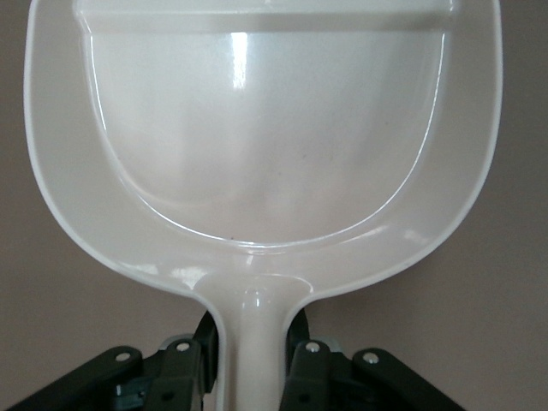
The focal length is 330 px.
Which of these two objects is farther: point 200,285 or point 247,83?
point 247,83

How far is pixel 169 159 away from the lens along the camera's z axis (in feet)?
0.689

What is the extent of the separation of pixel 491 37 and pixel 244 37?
5.64 inches

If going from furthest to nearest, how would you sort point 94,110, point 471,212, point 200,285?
1. point 471,212
2. point 94,110
3. point 200,285

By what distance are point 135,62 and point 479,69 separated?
0.679ft

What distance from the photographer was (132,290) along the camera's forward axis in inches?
9.63

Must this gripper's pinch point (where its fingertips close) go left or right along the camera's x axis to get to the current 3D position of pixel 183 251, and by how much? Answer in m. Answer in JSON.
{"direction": "left", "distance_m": 0.040}

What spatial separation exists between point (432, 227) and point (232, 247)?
4.25 inches

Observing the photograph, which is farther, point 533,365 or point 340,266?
point 533,365

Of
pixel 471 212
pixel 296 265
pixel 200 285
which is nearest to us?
pixel 200 285

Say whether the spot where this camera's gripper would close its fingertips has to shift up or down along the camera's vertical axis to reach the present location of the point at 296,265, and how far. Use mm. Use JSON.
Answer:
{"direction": "up", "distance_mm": 32}

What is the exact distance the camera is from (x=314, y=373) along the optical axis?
9.8 centimetres

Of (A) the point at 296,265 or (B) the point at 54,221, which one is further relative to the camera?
(B) the point at 54,221

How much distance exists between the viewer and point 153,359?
11.9cm

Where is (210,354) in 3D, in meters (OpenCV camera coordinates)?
(-0.026, 0.056, 0.127)

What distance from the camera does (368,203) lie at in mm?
202

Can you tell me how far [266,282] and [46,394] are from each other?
0.300ft

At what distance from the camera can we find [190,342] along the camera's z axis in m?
0.120

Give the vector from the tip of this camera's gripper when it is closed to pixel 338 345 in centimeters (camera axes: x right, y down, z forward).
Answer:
(5.5, 3.6, 7.5)

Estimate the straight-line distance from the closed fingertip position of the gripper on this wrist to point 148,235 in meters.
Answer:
0.078

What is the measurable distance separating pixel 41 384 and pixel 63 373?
0.019 metres

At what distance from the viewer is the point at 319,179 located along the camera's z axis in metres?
0.208

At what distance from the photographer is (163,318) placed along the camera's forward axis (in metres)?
0.243

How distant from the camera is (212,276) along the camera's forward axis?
6.40 inches

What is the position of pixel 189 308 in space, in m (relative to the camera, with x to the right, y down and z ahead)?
(-0.064, 0.073, 0.242)

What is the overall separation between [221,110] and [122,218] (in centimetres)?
8.8

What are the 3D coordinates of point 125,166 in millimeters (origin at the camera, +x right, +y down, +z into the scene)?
(-95, -27, 208)
